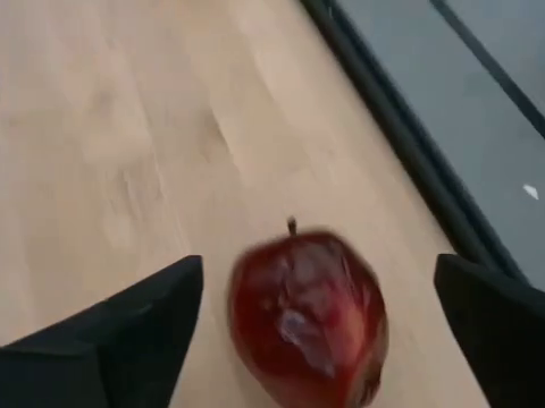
- pixel (162, 271) z-depth (cm): 9.1
- distance camera to pixel (231, 125) (cm): 27.0
- estimated depth of the apple at (309, 323) (cm): 14.5
- depth reading for pixel (6, 170) (cm): 24.6
- est. distance pixel (231, 125) to the apple at (309, 323) (cm): 16.9
- pixel (94, 297) z-depth (cm): 21.4
- pixel (362, 247) camera range (cm): 23.2
- pixel (351, 205) depth from viewpoint (cm): 24.5
